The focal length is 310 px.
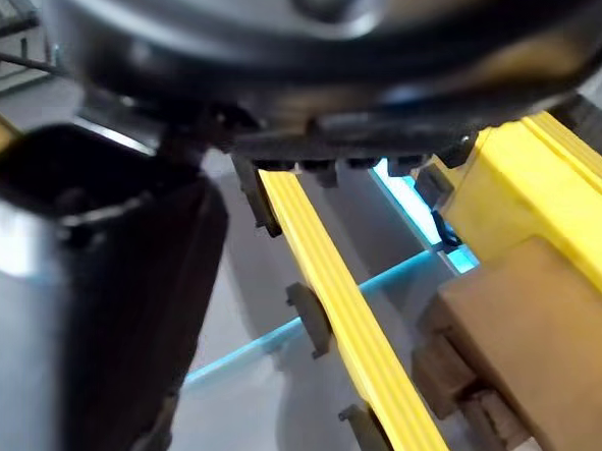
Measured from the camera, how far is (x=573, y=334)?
22.80 inches

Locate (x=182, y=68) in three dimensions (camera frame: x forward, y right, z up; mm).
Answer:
(42, -16, 21)

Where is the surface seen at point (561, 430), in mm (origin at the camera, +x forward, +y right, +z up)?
(507, 447, -351)

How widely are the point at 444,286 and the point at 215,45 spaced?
69.8 cm

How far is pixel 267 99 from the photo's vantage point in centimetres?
4.8

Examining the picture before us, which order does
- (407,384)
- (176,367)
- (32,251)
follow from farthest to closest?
(407,384) > (176,367) > (32,251)

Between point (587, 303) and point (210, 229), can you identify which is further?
point (587, 303)

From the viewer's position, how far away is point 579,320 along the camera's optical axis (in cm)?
59.1

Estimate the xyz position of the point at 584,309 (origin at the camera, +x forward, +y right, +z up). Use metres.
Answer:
(0.600, 0.568, -0.170)

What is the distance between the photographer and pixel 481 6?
1.54 inches

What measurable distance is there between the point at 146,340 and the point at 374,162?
69 millimetres

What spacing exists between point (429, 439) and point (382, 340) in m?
0.114

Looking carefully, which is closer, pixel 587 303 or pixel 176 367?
pixel 176 367

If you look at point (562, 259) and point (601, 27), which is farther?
point (562, 259)

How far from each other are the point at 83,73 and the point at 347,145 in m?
0.047

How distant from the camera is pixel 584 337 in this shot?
576 millimetres

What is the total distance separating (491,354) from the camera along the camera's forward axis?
57.3 cm

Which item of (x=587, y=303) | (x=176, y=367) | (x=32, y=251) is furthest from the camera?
(x=587, y=303)

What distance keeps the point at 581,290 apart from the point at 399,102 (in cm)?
81.7

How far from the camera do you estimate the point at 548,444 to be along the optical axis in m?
0.498

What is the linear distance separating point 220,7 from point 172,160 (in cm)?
2.2

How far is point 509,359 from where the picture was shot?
56.7 cm

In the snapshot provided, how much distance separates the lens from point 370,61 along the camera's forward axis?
4.3 cm
